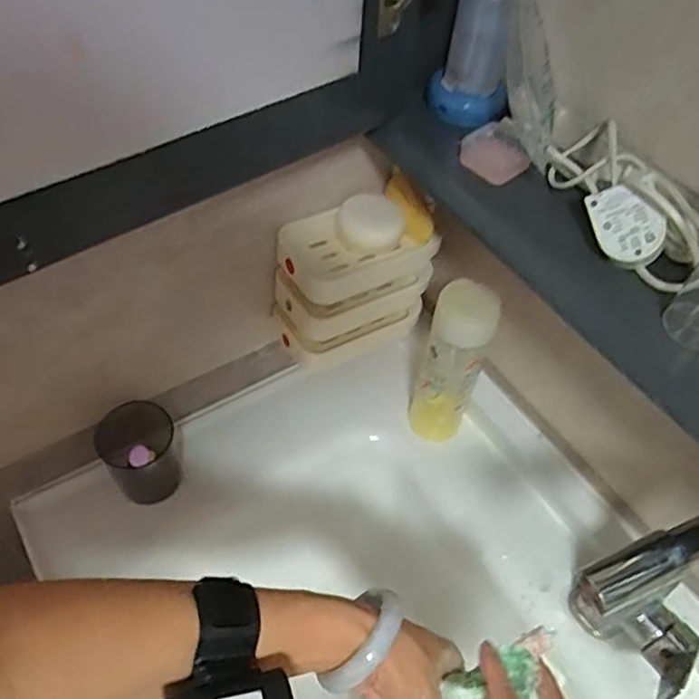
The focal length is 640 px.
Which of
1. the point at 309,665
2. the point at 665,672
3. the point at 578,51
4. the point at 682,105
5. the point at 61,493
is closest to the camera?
the point at 309,665

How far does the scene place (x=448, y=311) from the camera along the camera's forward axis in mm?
588

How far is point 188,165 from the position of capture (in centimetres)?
41.8

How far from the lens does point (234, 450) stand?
0.696 metres

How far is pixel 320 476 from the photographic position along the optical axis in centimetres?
71.1

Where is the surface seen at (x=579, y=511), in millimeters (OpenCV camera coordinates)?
(233, 164, 654)

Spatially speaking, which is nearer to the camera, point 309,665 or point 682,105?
point 309,665

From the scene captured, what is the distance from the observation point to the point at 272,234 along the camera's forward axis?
0.595 m

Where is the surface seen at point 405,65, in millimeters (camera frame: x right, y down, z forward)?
(43, -218, 496)

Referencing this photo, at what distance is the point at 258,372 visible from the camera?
0.738m

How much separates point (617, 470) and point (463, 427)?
0.554 ft

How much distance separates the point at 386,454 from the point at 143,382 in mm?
276

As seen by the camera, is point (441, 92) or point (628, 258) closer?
point (628, 258)

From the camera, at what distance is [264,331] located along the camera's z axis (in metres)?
0.692

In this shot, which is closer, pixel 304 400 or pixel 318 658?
pixel 318 658

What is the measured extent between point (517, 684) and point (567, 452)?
0.311 m

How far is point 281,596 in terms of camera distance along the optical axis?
393 mm

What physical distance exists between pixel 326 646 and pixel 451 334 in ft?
0.994

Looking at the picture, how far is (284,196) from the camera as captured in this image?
0.569 m

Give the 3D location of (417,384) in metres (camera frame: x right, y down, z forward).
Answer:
(0.073, 0.037, 0.692)

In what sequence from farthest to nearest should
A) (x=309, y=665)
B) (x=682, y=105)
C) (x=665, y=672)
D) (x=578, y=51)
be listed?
(x=665, y=672), (x=578, y=51), (x=682, y=105), (x=309, y=665)

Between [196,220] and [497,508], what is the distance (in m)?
0.427

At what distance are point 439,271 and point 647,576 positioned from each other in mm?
357
